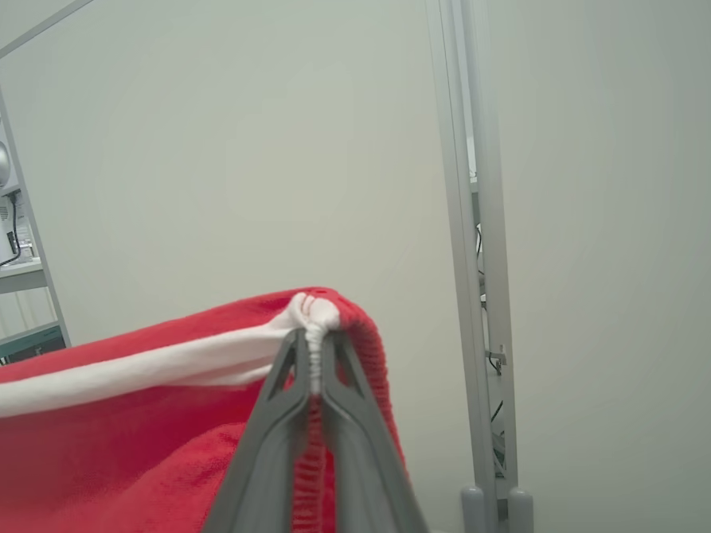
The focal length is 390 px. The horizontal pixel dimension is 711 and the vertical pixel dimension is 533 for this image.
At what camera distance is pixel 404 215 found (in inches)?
24.78

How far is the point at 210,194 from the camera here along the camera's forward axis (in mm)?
707

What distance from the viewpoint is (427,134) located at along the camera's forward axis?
60.1cm

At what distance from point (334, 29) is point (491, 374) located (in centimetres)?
58.9

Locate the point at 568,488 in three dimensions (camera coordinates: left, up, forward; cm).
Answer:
(-32.7, -34.3, 62.9)

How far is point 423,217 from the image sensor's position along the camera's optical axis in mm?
624

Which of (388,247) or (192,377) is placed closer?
(192,377)

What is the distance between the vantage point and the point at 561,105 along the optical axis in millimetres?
547

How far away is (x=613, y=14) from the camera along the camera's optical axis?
0.509 meters

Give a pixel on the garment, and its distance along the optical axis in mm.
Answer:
[82, 448], 131 mm

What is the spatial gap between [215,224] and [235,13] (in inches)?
14.19

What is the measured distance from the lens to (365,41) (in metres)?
0.595

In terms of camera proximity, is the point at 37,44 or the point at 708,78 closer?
the point at 708,78

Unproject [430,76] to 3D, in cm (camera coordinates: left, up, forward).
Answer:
(-10.6, 27.5, 58.5)

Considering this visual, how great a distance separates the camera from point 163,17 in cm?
66.6

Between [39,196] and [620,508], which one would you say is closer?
[620,508]

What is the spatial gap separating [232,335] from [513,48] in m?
0.594

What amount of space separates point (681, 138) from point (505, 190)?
20.5 cm
